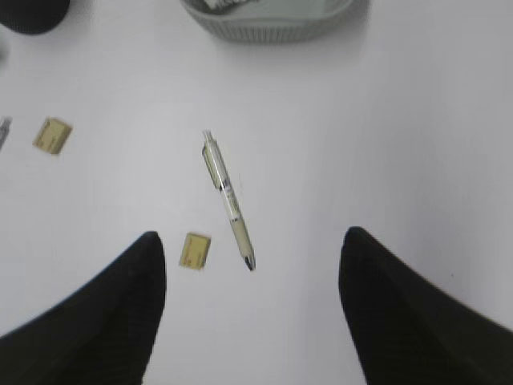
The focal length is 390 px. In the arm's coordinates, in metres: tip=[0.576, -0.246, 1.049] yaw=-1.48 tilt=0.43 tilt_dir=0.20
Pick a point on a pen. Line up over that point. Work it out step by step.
Pen: pixel (212, 156)
Spot straight below the gripper: (262, 203)
Gap right in the picture ≈ -0.048 m
Gap up in the picture ≈ 0.047 m
Picture right, in the arm's axes = (cos(yaw), sin(yaw)) = (cos(-1.48), sin(-1.48)) = (0.091, -0.996)
Picture up, in the arm's axes = (-sin(yaw), cos(yaw)) = (0.996, 0.091)
Move = gap right × picture right + gap up × picture up = -0.048 × (0.091, -0.996) + 0.047 × (0.996, 0.091) = (0.042, 0.052) m
New position = tip + move = (0.576, -0.246) + (0.042, 0.052) = (0.618, -0.194) m
Distance to move = √(0.042² + 0.052²) = 0.067 m
Lined up to begin with (within 0.02 m)? 0.067 ≥ 0.02, so no
